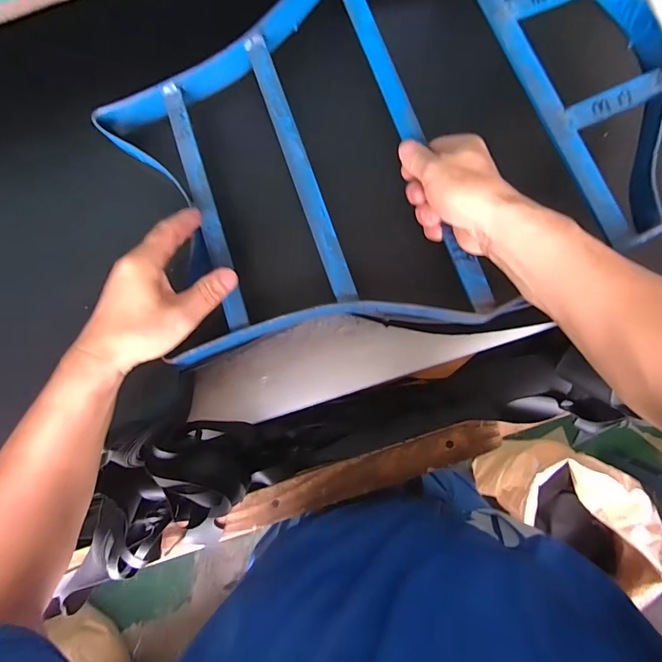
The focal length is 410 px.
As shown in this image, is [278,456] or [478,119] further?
[478,119]

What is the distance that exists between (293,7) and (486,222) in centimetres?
32.5

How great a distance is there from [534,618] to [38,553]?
13.26 inches

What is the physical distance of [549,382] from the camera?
0.434 metres

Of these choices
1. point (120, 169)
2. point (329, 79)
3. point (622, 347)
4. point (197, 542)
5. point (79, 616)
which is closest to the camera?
point (622, 347)

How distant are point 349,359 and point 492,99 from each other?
0.365 metres

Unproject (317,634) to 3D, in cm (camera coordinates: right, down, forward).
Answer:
(-0.8, 17.7, 23.6)

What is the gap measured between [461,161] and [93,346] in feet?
1.025

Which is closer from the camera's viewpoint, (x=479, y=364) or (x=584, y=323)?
(x=584, y=323)

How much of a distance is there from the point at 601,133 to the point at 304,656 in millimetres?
523

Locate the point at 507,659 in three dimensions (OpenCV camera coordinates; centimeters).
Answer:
(9.1, 16.9, 20.5)

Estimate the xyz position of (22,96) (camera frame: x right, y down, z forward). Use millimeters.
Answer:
(-470, -358, 643)

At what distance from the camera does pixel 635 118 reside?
389mm

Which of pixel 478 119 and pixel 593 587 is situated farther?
pixel 478 119

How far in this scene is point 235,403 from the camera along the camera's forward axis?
434 millimetres

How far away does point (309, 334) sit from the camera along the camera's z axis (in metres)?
0.446

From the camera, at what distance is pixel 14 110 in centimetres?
64.9

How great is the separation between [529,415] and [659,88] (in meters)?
0.327

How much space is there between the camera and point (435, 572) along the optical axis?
284 mm

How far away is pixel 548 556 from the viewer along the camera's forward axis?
33.5 cm

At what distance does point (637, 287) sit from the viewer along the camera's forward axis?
0.851ft

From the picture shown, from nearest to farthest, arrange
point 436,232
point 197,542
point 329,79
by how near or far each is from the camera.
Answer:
point 436,232 → point 197,542 → point 329,79

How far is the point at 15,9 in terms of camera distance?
40.4cm
